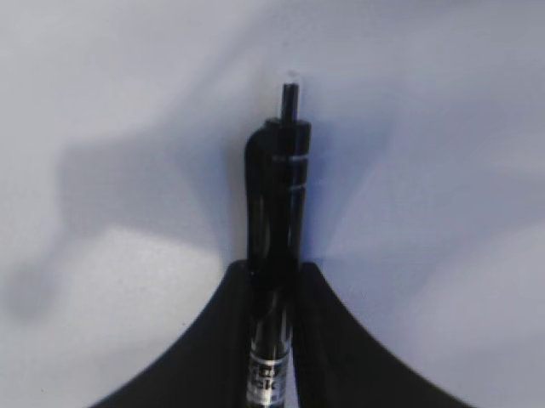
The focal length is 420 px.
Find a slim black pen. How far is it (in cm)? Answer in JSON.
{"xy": [277, 149], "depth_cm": 10.0}
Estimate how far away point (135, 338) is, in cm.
12.8
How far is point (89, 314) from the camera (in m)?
0.124
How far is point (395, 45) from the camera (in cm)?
10.6
